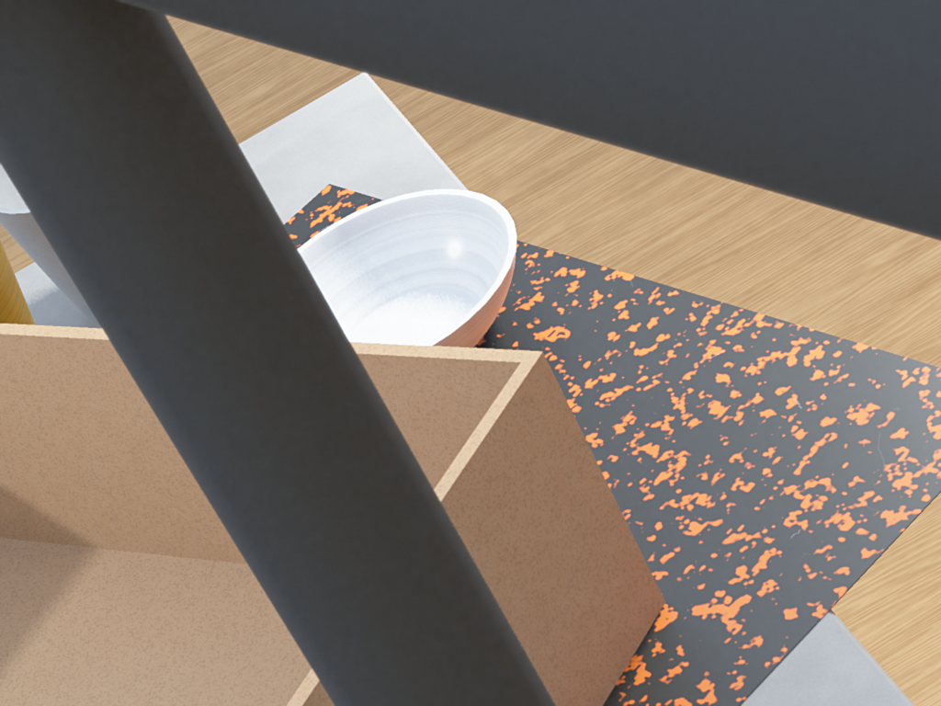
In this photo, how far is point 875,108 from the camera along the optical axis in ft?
1.742

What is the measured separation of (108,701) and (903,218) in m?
0.753

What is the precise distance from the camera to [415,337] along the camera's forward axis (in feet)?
4.440

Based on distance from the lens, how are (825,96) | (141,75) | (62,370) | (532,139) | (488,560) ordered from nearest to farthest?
(825,96)
(141,75)
(488,560)
(62,370)
(532,139)

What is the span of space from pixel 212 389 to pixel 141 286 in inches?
1.09

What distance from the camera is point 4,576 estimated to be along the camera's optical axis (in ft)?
4.392

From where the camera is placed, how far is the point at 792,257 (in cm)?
287.5

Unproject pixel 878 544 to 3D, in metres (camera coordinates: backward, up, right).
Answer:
(-1.151, -0.067, 0.142)

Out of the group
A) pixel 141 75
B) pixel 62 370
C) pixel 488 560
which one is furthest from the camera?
pixel 62 370

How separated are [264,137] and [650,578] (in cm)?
44.5

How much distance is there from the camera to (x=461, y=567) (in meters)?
0.696

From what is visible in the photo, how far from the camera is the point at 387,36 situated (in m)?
0.560

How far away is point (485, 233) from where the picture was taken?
1.359 m

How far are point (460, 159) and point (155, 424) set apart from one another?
1985 mm

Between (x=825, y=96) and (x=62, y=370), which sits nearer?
(x=825, y=96)

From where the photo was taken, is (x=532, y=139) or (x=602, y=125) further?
(x=532, y=139)

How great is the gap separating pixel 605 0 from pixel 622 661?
0.631 metres

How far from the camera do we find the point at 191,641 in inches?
49.49

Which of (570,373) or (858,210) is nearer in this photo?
(858,210)

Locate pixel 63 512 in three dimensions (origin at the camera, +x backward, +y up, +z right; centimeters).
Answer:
(-132.2, -6.4, -16.3)

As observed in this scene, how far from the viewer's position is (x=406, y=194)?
1.383m

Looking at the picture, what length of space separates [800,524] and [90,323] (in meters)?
0.418

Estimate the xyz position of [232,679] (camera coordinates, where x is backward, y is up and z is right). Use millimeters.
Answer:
(-1229, -122, -89)
